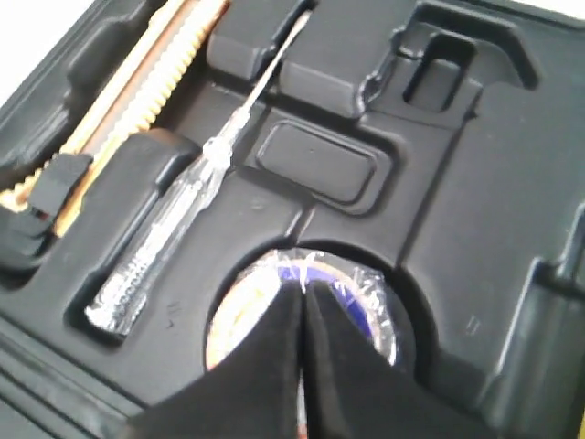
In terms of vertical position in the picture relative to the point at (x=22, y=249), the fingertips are further down.
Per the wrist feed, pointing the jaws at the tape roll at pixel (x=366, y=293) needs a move up.
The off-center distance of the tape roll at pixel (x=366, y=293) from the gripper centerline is 0.017 meters to the right.
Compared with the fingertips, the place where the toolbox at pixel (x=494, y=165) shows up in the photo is higher.
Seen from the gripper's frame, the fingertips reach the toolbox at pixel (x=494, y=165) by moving 0.061 meters to the right, 0.035 meters up and 0.032 meters forward.
